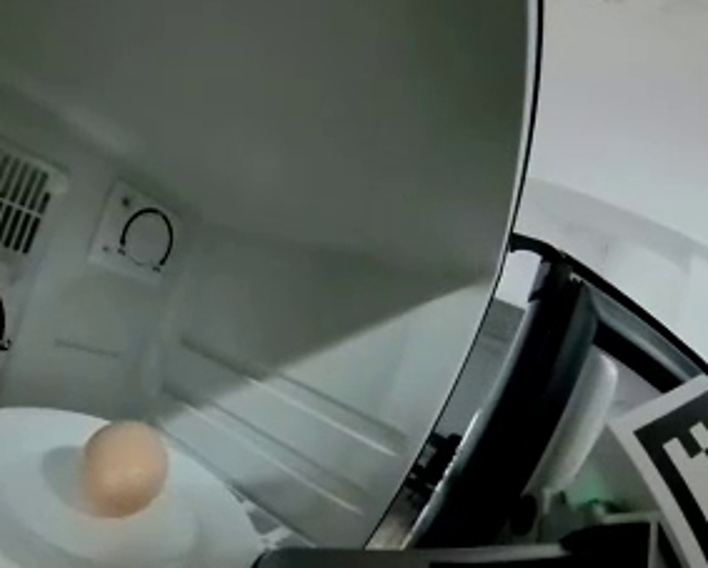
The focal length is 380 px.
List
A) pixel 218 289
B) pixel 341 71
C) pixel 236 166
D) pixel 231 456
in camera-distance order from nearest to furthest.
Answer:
pixel 341 71 → pixel 236 166 → pixel 231 456 → pixel 218 289

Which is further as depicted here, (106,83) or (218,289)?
(218,289)

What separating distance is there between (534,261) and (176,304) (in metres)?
0.241

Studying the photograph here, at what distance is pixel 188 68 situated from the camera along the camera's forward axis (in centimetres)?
12.9

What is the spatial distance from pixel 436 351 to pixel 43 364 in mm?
238

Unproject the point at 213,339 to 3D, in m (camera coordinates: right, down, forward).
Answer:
(-0.098, 0.037, 0.257)

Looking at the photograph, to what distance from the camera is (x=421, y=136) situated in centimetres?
14.3

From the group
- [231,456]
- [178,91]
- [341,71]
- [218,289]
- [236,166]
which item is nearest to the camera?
[341,71]

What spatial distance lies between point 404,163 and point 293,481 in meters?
0.184

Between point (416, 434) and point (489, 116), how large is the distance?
160 mm

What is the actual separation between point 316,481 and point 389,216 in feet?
0.512

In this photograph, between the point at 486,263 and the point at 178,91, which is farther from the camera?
the point at 486,263

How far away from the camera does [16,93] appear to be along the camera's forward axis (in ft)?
0.449

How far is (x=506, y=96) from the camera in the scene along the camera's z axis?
113 millimetres

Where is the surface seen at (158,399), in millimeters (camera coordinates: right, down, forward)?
(-146, 85, 252)

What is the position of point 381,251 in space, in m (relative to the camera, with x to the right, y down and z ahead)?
(0.016, -0.019, 0.239)

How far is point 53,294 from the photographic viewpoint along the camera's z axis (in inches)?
6.94

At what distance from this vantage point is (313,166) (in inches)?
7.11

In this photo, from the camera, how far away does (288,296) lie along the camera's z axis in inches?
9.99

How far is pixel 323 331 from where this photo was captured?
0.241 m

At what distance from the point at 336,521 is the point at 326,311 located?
13.0 cm

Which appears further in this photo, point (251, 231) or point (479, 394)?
point (251, 231)

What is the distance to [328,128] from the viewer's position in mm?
151
